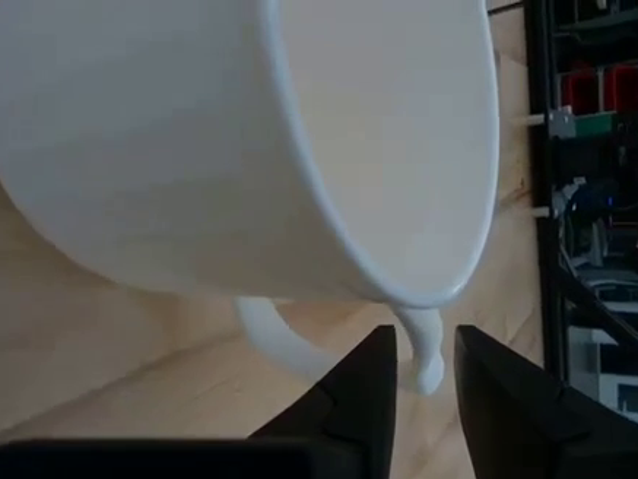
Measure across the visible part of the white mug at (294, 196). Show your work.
Actual size ≈ 10.7 cm
Edges: (10, 196), (494, 196)
Size in the image = 494 - 10 = 484 px
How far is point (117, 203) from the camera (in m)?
0.08
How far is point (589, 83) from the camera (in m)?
3.43
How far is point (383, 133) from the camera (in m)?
0.12
